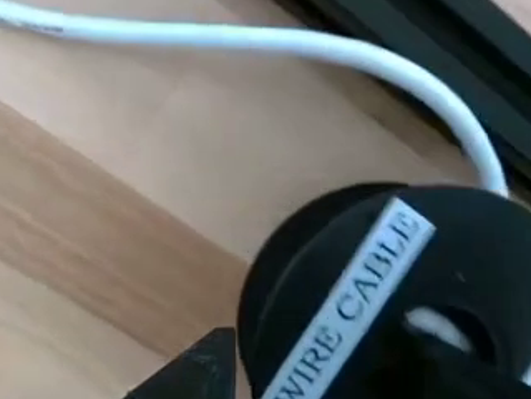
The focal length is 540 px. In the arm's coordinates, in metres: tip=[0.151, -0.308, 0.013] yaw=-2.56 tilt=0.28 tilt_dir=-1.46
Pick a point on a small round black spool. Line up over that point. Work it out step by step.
Small round black spool: pixel (418, 351)
Spot straight below the gripper: (329, 353)
Offset right in the picture ≈ 0.015 m
Offset up in the picture ≈ 0.003 m
Picture right, in the arm's axes = (cos(yaw), sin(yaw)) = (cos(-2.56), sin(-2.56)) = (-0.836, -0.549)
Picture up, in the arm's axes = (-sin(yaw), cos(yaw)) = (0.549, -0.836)
Move = offset right × picture right + offset up × picture up = 0.015 × (-0.836, -0.549) + 0.003 × (0.549, -0.836) = (-0.011, -0.011) m
Goal = tip + move = (0.151, -0.308) + (-0.011, -0.011) = (0.140, -0.319) m
Distance to move = √((-0.011)² + (-0.011)²) = 0.016 m
Lined up to begin with (within 0.02 m)? 0.016 < 0.02, so yes
